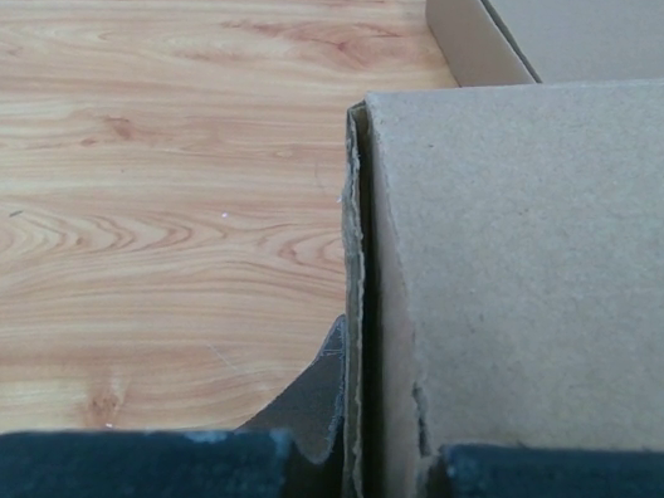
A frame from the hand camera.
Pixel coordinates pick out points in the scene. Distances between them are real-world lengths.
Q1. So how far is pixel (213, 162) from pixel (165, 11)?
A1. 0.162 meters

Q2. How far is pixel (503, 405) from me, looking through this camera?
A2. 0.064 meters

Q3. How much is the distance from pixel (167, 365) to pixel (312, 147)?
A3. 0.151 meters

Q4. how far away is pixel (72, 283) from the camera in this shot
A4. 0.276 meters

